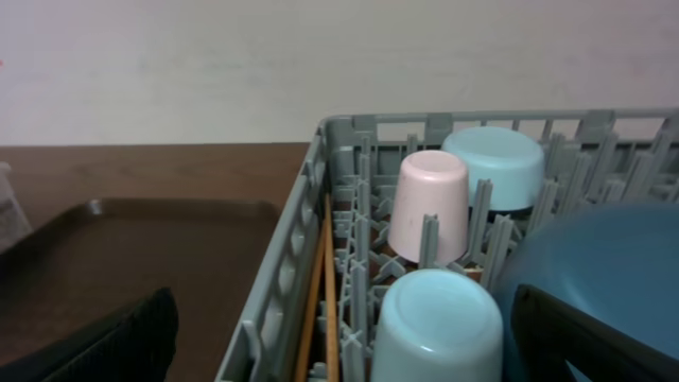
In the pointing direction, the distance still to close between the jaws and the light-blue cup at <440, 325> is 1.8 inches.
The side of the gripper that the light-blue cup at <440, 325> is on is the right.
